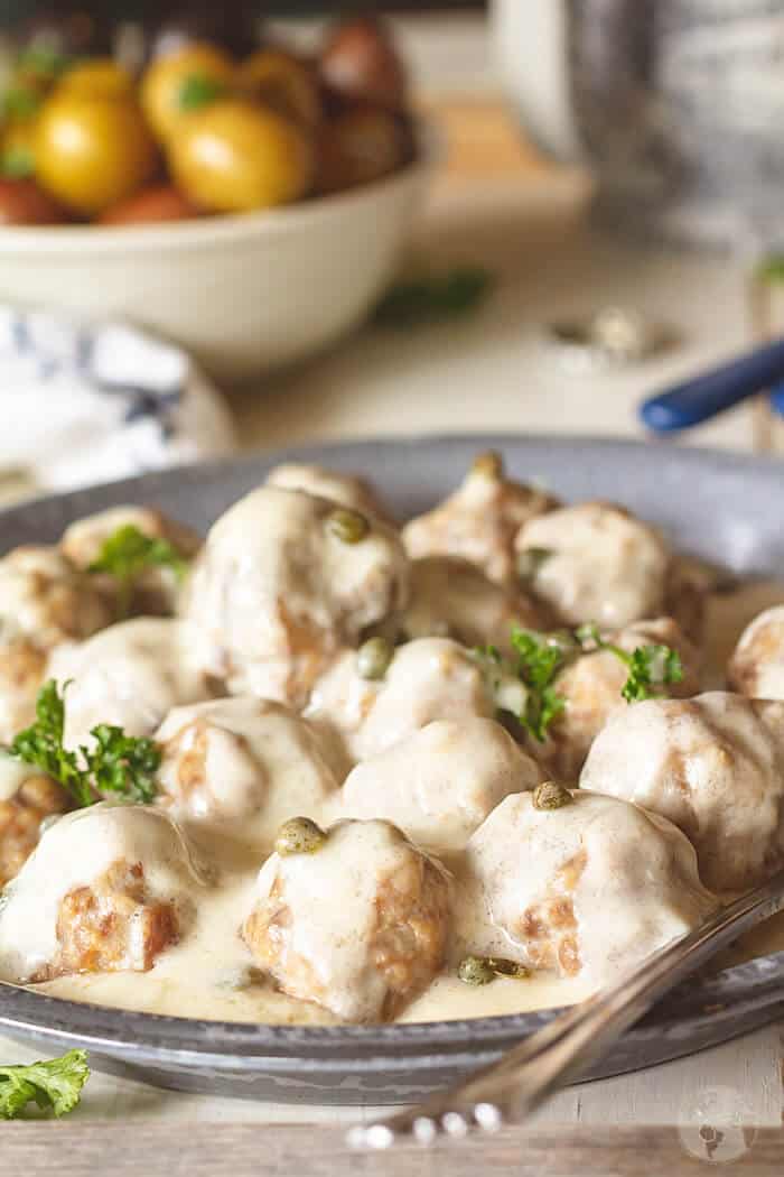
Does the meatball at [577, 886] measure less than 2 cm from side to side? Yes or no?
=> No
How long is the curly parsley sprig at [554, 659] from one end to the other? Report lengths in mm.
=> Maybe 37 mm.
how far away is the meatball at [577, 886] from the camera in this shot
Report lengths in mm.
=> Estimated at 428 mm.
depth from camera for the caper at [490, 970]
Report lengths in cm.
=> The camera is 42.8 cm from the caper at [490, 970].
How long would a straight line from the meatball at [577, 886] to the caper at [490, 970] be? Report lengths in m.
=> About 0.020 m apart.
